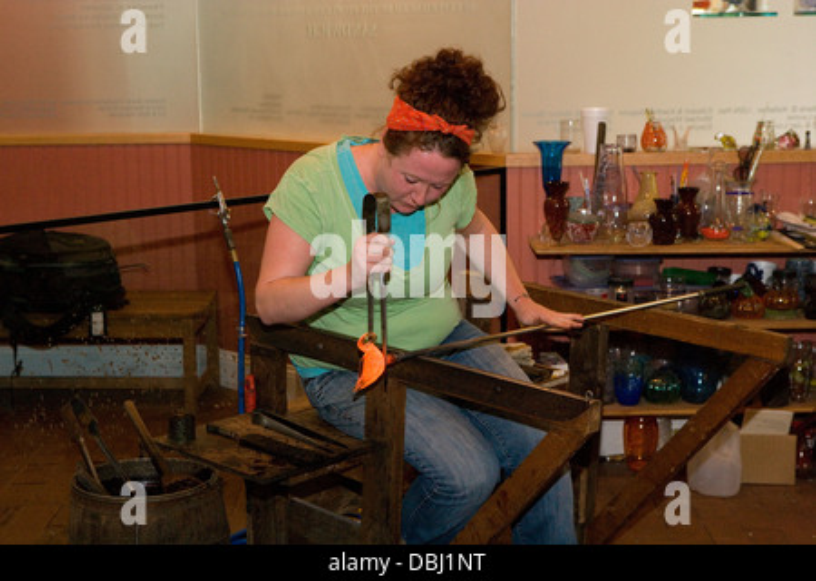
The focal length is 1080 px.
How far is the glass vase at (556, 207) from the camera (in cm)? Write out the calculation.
Edges: (556, 180), (556, 242)
Physical size ≈ 22.5 cm
Apparent size = 242 − 180 = 62 px
Depth = focal length × physical size ÷ apparent size = 1080 × 22.5 ÷ 62 = 391.9 cm
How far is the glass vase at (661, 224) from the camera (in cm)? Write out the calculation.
Edges: (660, 198), (665, 245)
Physical size ≈ 17.0 cm
Apparent size = √((665 − 660)² + (245 − 198)²) = 47 px
Depth = focal length × physical size ÷ apparent size = 1080 × 17.0 ÷ 47 = 390.6 cm
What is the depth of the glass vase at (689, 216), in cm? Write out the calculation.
Edges: (687, 185), (687, 241)
Physical size ≈ 20.0 cm
Apparent size = 241 − 185 = 56 px
Depth = focal length × physical size ÷ apparent size = 1080 × 20.0 ÷ 56 = 385.7 cm
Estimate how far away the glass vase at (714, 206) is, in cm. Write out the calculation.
Edges: (715, 163), (714, 240)
Physical size ≈ 28.4 cm
Apparent size = √((715 − 714)² + (240 − 163)²) = 77 px
Depth = focal length × physical size ÷ apparent size = 1080 × 28.4 ÷ 77 = 398.3 cm
